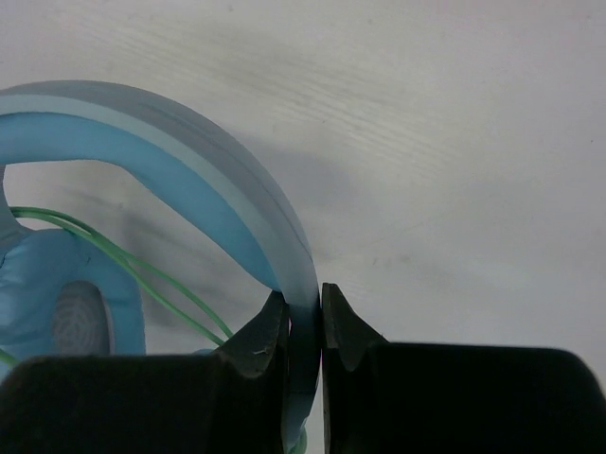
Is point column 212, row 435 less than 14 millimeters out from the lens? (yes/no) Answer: No.
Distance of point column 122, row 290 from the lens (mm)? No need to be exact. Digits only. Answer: 203
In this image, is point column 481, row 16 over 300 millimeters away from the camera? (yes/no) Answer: No.
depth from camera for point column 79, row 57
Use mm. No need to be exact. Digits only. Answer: 245
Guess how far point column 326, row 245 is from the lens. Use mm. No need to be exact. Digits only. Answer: 274
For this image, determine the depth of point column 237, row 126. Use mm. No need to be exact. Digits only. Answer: 255
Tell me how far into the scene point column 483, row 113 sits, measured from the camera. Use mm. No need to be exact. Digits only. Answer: 250
